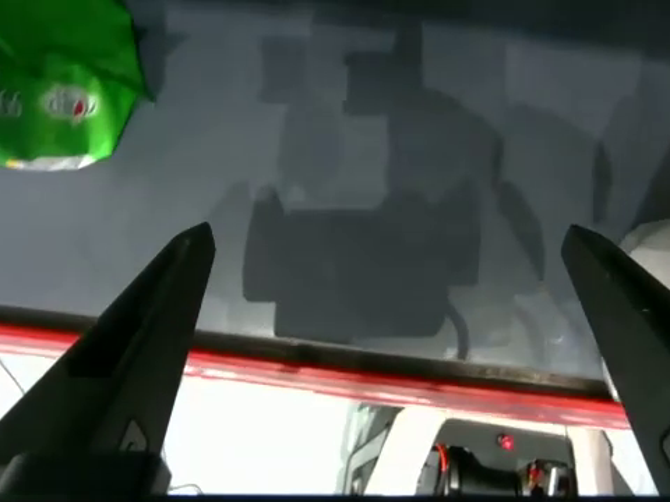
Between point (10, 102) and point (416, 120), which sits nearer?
point (10, 102)

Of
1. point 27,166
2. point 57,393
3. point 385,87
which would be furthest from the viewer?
point 385,87

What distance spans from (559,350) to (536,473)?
885 millimetres

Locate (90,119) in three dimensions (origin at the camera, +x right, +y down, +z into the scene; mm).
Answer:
(-91, -49, 176)

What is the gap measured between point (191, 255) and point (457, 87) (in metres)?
0.130

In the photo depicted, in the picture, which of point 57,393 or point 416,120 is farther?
point 416,120

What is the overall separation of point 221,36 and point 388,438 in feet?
2.726

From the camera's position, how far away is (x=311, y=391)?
0.184 meters

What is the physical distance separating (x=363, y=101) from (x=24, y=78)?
0.114 meters

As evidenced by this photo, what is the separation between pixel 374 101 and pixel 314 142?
3.0cm

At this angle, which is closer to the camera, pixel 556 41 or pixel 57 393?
pixel 57 393

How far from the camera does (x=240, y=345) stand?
0.612 ft

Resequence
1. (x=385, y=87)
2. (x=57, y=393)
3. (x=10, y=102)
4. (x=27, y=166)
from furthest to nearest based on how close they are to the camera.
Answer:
(x=385, y=87)
(x=27, y=166)
(x=10, y=102)
(x=57, y=393)

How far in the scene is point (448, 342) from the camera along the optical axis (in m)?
0.182

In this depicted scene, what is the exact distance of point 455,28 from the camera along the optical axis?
18.7 cm

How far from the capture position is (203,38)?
190 mm

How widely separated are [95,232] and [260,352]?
3.22 inches

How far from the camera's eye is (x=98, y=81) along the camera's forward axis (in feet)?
0.555

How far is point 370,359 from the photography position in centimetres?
18.4

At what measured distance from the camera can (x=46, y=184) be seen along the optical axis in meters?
0.190

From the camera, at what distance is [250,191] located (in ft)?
0.614

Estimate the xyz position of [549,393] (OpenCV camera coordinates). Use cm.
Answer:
(8.7, 5.8, 18.1)

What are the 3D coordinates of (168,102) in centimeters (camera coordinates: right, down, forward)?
(-6.7, -6.0, 19.0)
